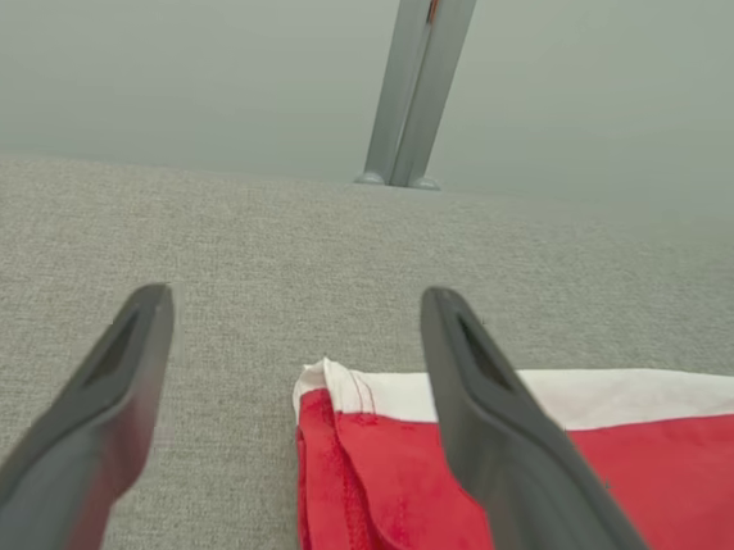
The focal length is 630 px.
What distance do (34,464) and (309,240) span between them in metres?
0.281

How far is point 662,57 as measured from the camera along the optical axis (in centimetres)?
73.0

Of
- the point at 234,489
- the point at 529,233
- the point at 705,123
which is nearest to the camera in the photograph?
the point at 234,489

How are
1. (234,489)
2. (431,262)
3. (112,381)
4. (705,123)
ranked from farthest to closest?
(705,123) > (431,262) > (234,489) > (112,381)

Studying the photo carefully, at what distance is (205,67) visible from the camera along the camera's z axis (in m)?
0.645

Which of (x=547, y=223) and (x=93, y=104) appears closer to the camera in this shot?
(x=547, y=223)

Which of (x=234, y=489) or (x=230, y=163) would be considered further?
(x=230, y=163)

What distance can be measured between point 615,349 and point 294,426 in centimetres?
16.5

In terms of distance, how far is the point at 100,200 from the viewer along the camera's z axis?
0.344 metres

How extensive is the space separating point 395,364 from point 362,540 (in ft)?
0.330

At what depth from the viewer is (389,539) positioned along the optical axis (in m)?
0.176

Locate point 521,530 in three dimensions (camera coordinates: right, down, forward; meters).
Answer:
(0.017, 0.028, 0.071)

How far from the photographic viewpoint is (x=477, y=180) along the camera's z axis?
2.570 feet

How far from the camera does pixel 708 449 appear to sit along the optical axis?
0.776ft

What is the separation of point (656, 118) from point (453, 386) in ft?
2.560

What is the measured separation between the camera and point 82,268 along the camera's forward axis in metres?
0.283

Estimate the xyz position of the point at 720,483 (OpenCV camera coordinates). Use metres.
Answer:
(0.116, 0.069, 0.223)

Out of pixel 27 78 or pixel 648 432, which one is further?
pixel 27 78

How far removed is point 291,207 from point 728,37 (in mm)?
598

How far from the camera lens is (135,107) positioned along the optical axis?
65.5 cm

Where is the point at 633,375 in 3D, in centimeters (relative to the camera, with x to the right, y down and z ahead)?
(10.2, 3.8, 25.8)

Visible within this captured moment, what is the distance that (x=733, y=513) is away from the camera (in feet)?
0.703

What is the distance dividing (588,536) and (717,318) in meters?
0.333
